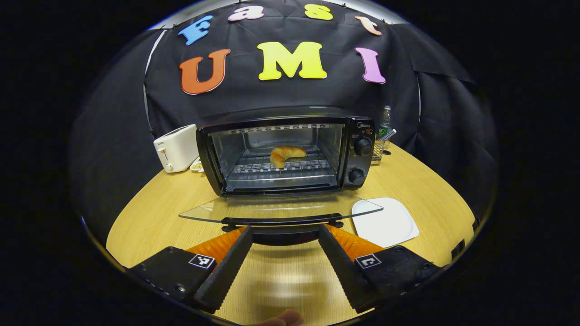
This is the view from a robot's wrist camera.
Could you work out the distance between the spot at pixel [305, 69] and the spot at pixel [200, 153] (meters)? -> 0.661 m
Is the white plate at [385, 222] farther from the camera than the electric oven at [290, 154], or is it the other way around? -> The electric oven
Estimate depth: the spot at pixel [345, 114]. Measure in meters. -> 0.243 m
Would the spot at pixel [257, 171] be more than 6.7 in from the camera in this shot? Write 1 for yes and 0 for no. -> 1
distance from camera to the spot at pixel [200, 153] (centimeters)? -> 23.8 cm
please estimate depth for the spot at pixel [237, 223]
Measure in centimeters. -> 14.3 cm
